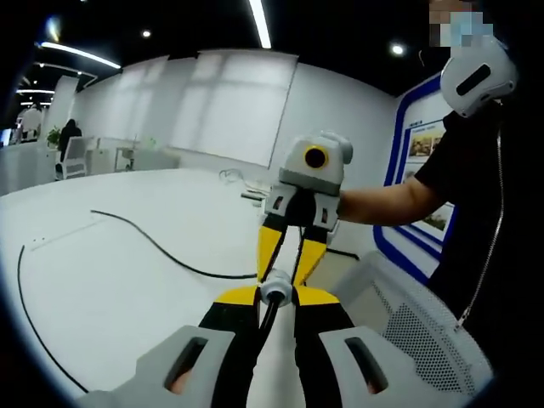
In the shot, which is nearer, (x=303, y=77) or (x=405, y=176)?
(x=405, y=176)

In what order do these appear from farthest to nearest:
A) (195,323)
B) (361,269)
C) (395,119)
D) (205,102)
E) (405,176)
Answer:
(205,102) → (395,119) → (405,176) → (361,269) → (195,323)

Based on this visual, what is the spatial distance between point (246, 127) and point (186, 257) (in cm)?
237.7

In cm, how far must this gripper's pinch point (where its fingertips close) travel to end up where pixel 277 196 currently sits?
11.6

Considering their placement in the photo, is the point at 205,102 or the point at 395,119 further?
the point at 205,102

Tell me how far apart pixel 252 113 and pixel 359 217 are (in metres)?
2.472

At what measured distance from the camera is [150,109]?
235.0 cm

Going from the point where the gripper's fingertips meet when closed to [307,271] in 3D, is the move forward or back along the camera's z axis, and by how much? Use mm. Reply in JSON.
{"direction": "forward", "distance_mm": 20}

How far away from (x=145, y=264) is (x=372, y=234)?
8.141ft

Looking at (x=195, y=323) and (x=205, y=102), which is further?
(x=205, y=102)

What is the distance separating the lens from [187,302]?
242mm

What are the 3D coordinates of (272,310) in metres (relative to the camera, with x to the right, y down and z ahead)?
(-0.002, 0.067, 0.102)

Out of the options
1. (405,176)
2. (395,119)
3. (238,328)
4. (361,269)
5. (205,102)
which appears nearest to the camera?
(238,328)

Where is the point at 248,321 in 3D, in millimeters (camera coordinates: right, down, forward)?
(-12, 52, 69)

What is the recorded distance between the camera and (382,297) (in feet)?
0.643

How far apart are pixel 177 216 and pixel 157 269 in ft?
1.008

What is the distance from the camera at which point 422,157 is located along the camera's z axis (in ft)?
4.492

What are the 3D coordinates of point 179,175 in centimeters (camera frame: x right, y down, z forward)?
(-77.2, -24.5, 129.9)

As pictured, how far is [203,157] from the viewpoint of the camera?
251.1 cm

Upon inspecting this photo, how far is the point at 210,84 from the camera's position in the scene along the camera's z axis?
7.377 feet

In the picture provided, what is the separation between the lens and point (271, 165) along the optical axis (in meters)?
2.451

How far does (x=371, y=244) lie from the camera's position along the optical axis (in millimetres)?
2124

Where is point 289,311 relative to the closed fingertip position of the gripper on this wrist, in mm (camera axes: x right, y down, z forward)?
(23, 136, 173)

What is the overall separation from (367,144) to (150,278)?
269.4cm

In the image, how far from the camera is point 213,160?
8.228 ft

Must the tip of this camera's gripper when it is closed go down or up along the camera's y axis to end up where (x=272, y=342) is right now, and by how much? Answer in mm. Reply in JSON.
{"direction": "down", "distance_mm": 147}

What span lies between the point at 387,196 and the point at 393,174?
2.102 metres
